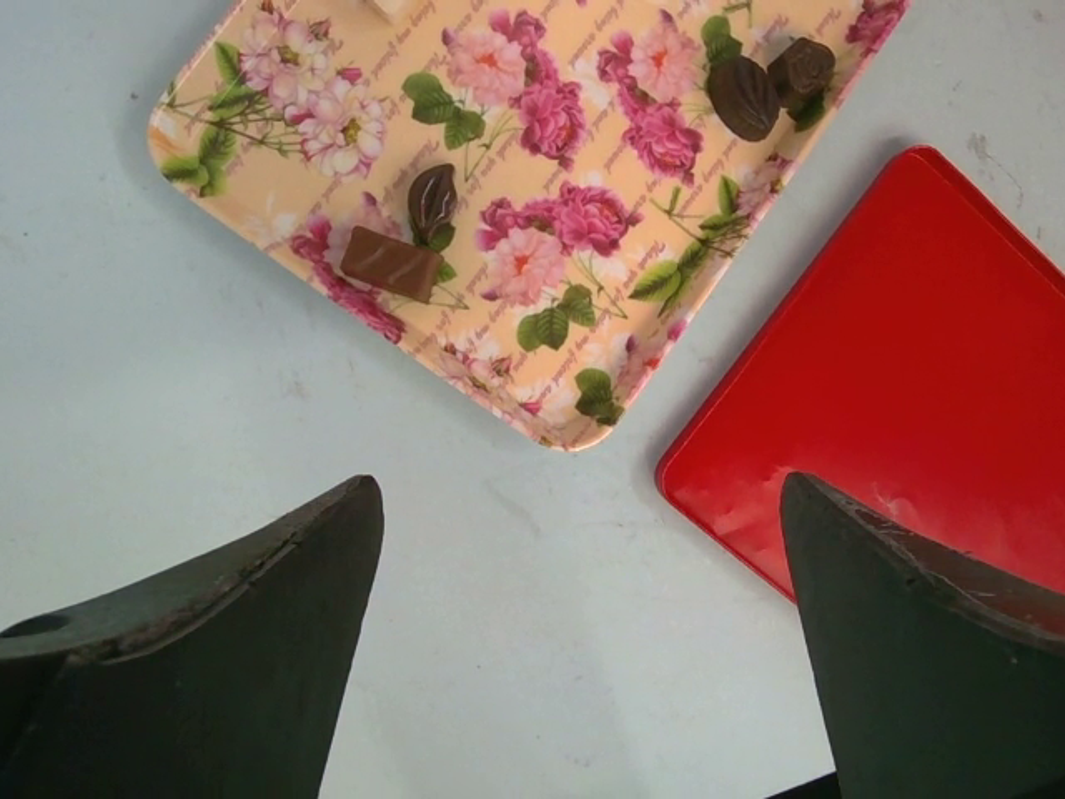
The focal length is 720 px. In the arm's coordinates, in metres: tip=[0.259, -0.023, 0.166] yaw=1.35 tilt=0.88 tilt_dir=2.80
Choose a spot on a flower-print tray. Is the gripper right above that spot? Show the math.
Flower-print tray: at (539, 92)
Where the gripper would land: (533, 442)
Gap right in the picture ≈ 0.004 m
Gap up in the picture ≈ 0.146 m
Picture right, in the arm's axes = (cos(yaw), sin(yaw)) = (cos(1.35), sin(1.35)) = (0.219, 0.976)
Picture up, in the arm's axes = (-sin(yaw), cos(yaw)) = (-0.976, 0.219)
Move = gap right × picture right + gap up × picture up = 0.004 × (0.219, 0.976) + 0.146 × (-0.976, 0.219) = (-0.142, 0.036) m
Target = tip + move = (0.259, -0.023) + (-0.142, 0.036) = (0.117, 0.013) m
Distance to move = √((-0.142)² + 0.036²) = 0.146 m
Lined up (within 0.02 m)? 0.146 ≥ 0.02, so no
